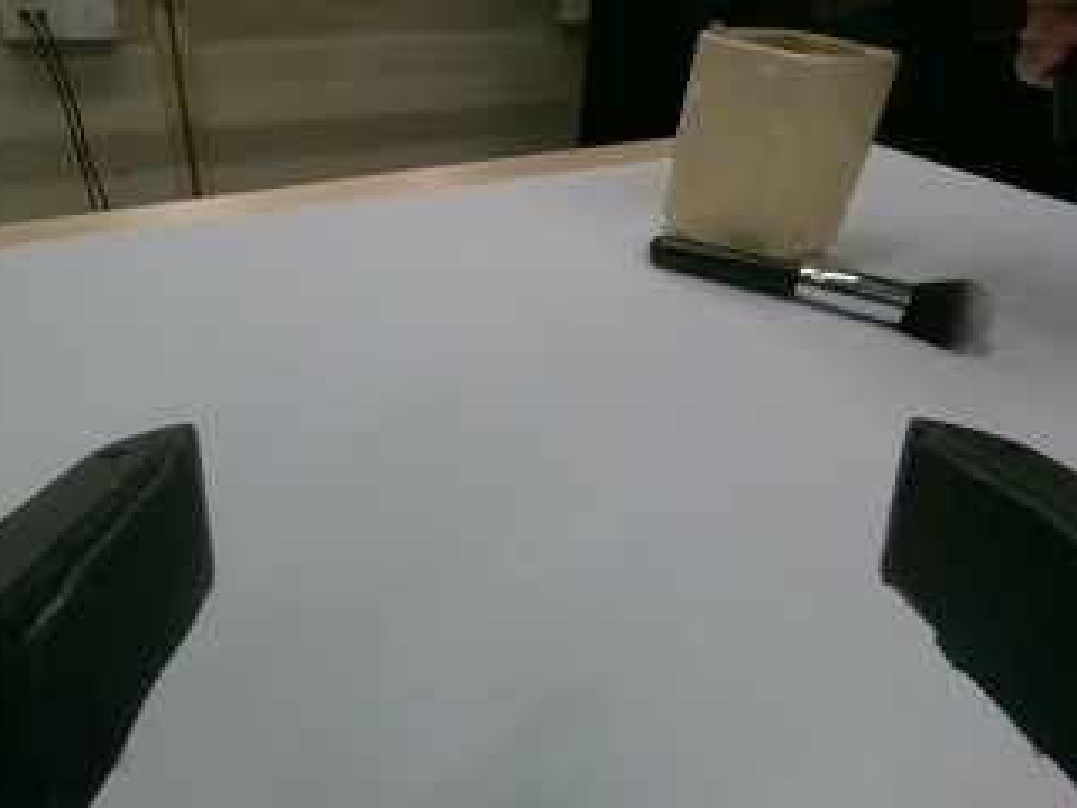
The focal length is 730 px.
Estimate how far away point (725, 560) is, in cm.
22.2
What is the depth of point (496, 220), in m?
0.439
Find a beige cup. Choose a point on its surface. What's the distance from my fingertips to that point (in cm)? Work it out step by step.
Where the fingertips would meet: at (537, 453), depth ≈ 11.4 cm
Beige cup: at (789, 89), depth ≈ 34.7 cm
Ahead = object depth - fingertip depth = 34.7 - 11.4 = 23.3 cm
Right of the fingertips ≈ 14.0 cm
Down from the fingertips ≈ -15.8 cm
Straight-line distance = √(ahead² + right² + down²) = √(23.3² + 14.0² + (-15.8)²) = 31.4 cm
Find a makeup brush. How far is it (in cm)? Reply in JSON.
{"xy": [944, 311], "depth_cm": 33.9}
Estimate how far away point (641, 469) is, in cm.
25.5
